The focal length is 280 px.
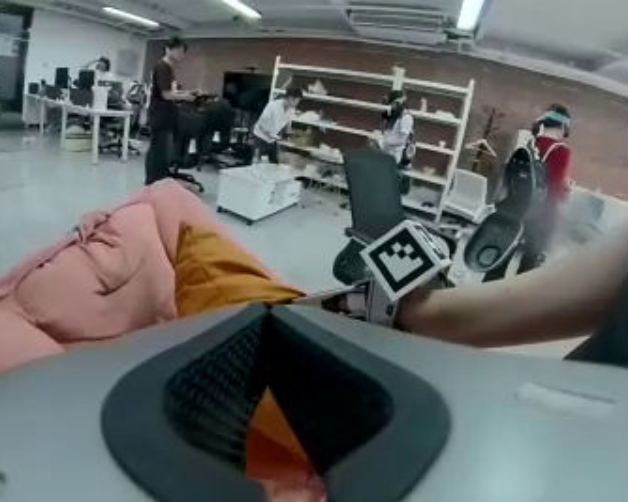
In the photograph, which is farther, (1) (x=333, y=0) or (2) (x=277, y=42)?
(2) (x=277, y=42)

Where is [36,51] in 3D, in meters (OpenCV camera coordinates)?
(-5.153, -3.387, 2.823)

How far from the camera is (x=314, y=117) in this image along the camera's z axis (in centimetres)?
408.9

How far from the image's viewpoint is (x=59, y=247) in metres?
0.33

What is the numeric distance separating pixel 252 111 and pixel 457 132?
11.085ft

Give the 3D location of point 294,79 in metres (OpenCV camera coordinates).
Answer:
(-0.276, -2.945, 4.296)

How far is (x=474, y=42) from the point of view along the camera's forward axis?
313.5 cm

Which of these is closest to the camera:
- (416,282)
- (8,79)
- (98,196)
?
(416,282)

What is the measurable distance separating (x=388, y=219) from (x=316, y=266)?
94.9cm

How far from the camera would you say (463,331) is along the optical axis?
0.30 meters

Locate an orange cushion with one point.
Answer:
(224, 271)

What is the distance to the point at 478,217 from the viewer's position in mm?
3314

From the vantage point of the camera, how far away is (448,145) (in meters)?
3.88

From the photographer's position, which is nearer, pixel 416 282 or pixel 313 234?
pixel 416 282

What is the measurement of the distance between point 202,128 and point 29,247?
205.0 centimetres

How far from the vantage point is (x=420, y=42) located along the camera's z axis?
349.8cm

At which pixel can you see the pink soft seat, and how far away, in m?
(66, 290), 0.310 m

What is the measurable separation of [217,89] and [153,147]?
3329 mm

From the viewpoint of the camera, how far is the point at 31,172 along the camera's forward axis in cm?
218.4
